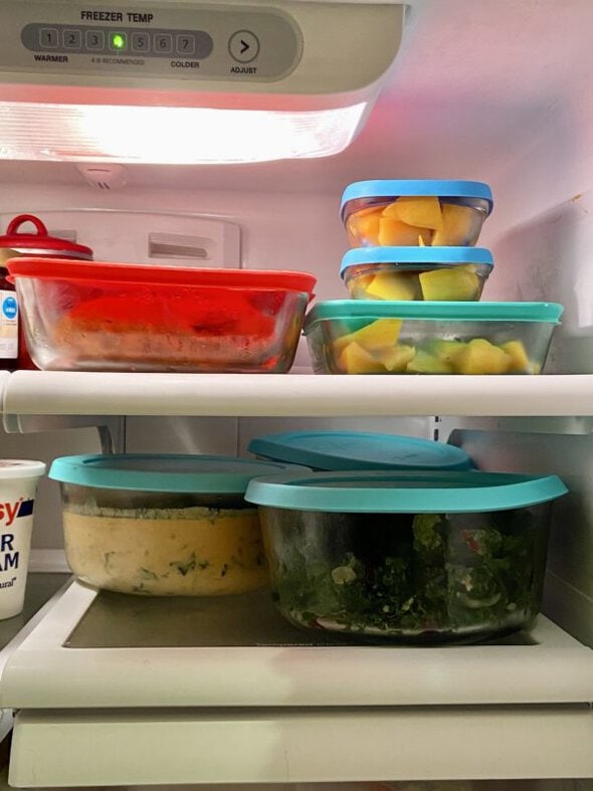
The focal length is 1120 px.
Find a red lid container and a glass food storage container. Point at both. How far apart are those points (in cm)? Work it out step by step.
Red lid container: pixel (161, 318), depth ≈ 76.7 cm
Glass food storage container: pixel (408, 552), depth ≈ 74.9 cm
Gap across the image ≈ 23.0 cm
Depth gap = 76.7 - 74.9 = 1.8 cm
Straight-line distance = √(gap across the image² + depth gap²) = √(23.0² + 1.8²) = 23.1 cm
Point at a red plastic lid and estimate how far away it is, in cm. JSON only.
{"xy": [159, 274], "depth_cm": 76.0}
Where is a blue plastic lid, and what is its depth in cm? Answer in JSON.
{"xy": [402, 491], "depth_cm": 74.0}
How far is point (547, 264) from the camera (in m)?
0.88
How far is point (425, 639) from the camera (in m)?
0.75
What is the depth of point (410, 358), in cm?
77.8
